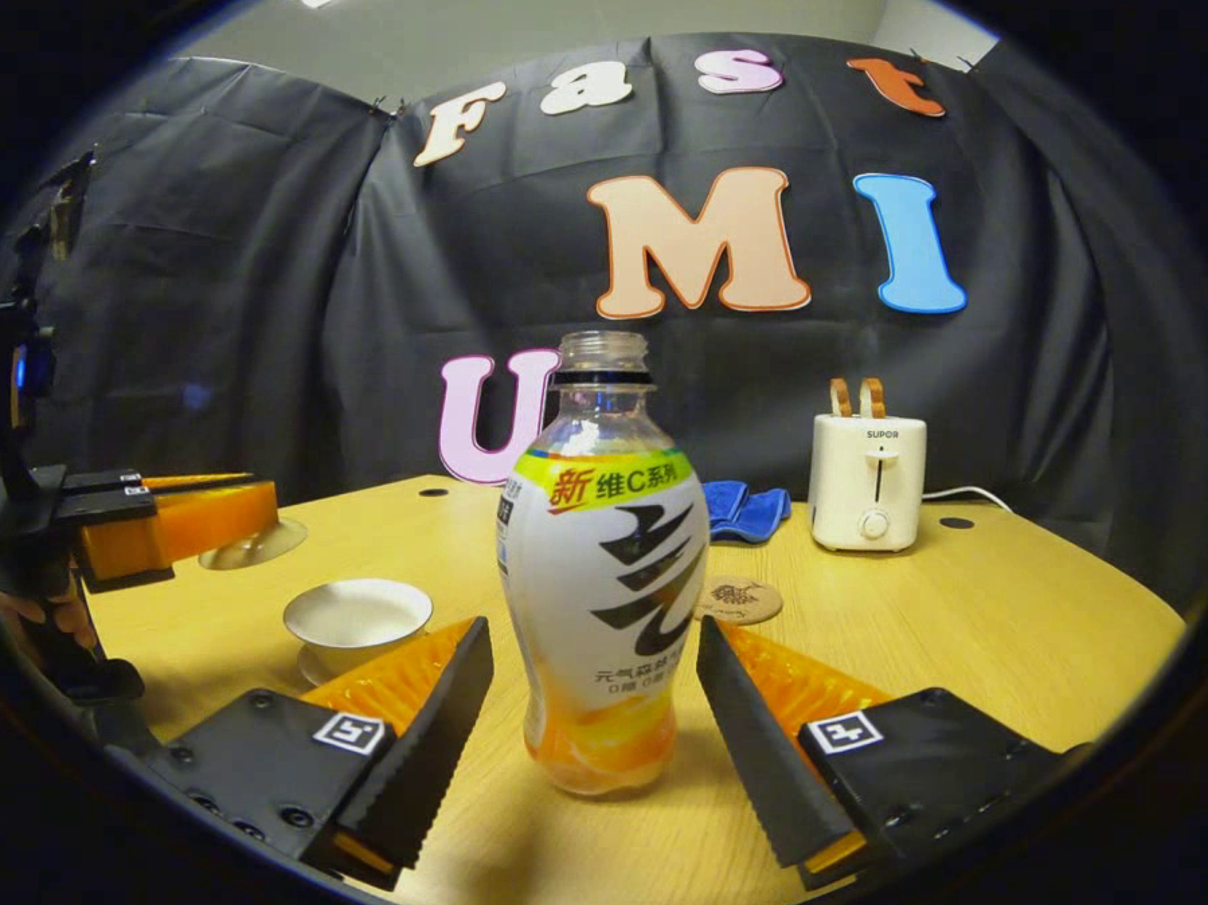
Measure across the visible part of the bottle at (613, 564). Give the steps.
Actual size ≈ 5.9 cm
Endpoints: (497, 564), (704, 564)
Size in pixels = 704 - 497 = 207 px
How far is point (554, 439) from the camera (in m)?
0.12
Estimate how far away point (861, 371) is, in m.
0.60
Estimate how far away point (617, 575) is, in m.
0.10
